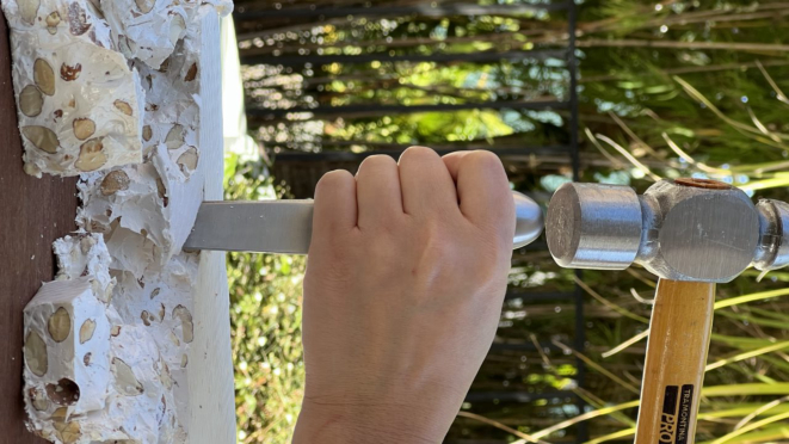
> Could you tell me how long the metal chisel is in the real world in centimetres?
Judging from the image, the metal chisel is about 13.2cm long.
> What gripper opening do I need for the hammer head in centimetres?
The real-world width of the hammer head is close to 3.7cm.
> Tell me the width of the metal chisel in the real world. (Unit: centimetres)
A grasp on the metal chisel requires a jaw opening of about 1.9cm.
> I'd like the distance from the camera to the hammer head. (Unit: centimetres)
The range from the camera to the hammer head is 48.7cm.
